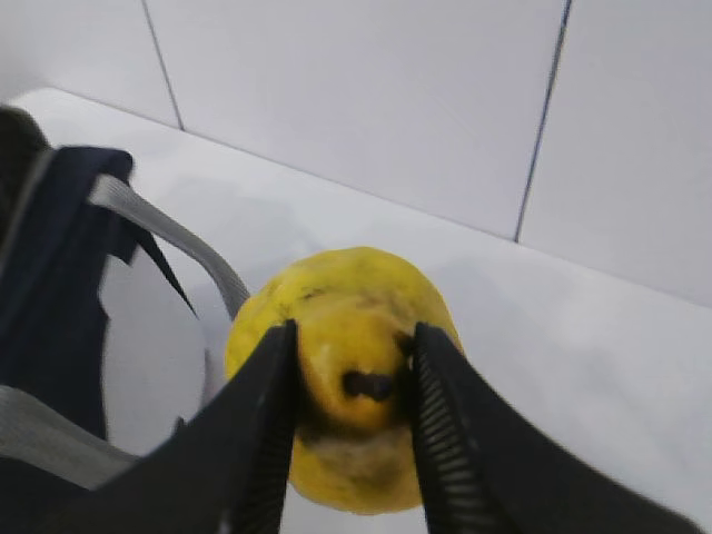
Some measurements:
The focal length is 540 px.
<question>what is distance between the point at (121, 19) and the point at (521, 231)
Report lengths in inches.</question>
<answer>18.6 inches</answer>
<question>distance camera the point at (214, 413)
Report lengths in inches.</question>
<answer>3.2 inches</answer>
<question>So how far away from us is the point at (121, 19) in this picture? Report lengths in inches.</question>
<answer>23.2 inches</answer>
